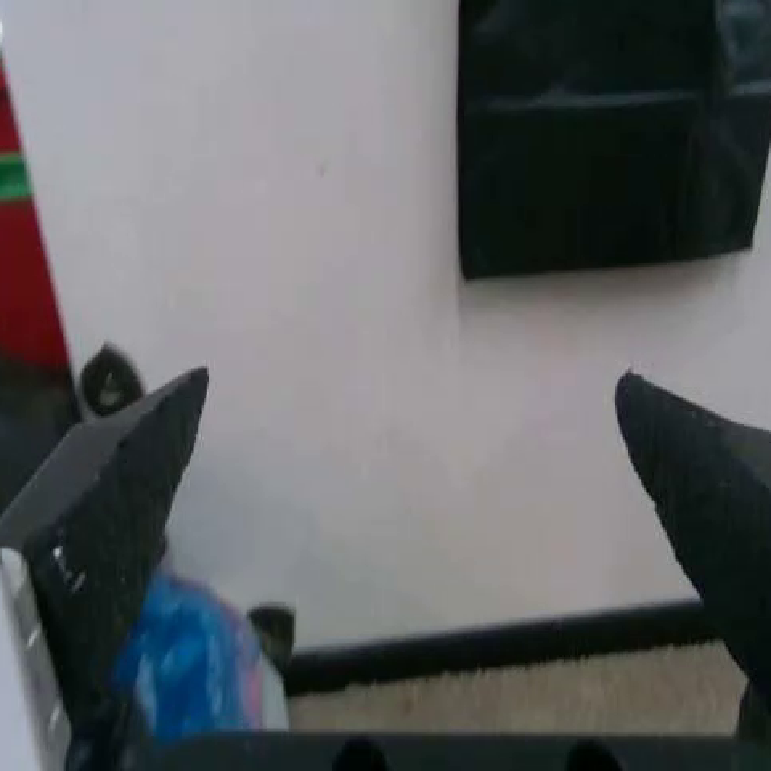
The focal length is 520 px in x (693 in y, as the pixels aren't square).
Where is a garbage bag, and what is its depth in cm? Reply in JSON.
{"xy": [615, 119], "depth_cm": 48.2}
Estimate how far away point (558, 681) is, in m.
0.676
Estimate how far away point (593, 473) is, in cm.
62.3
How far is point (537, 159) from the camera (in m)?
0.490
